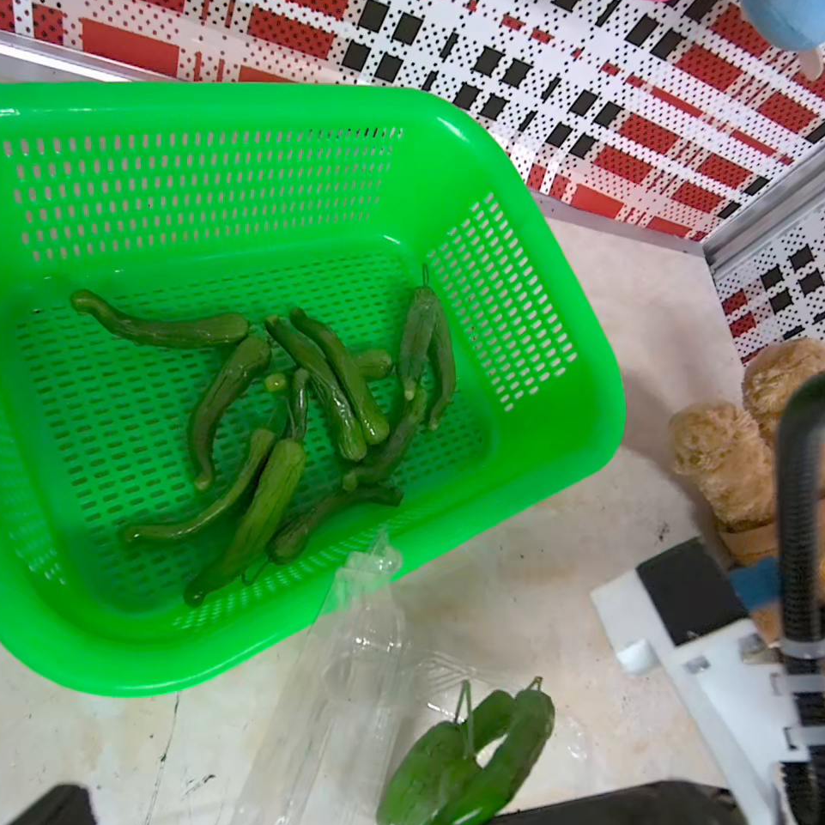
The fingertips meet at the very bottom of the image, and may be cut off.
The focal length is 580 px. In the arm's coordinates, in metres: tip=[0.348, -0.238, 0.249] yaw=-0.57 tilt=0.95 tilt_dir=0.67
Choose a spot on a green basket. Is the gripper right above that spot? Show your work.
Green basket: at (201, 200)
Spot straight below the gripper: (173, 775)
Error right in the picture ≈ -0.030 m, after correcting for the viewing angle (in raw pixels, the point is right of the landing spot)
Error up in the picture ≈ 0.302 m
Picture right, in the arm's axes = (cos(yaw), sin(yaw)) = (cos(-0.57), sin(-0.57)) = (0.842, -0.540)
Picture up, in the arm's axes = (-sin(yaw), cos(yaw)) = (0.540, 0.842)
Move = error right × picture right + error up × picture up = -0.030 × (0.842, -0.540) + 0.302 × (0.540, 0.842) = (0.138, 0.270) m
Goal = tip + move = (0.348, -0.238) + (0.138, 0.270) = (0.486, 0.032) m
Distance to move = √(0.138² + 0.270²) = 0.303 m
Lined up (within 0.02 m)? 0.303 ≥ 0.02, so no
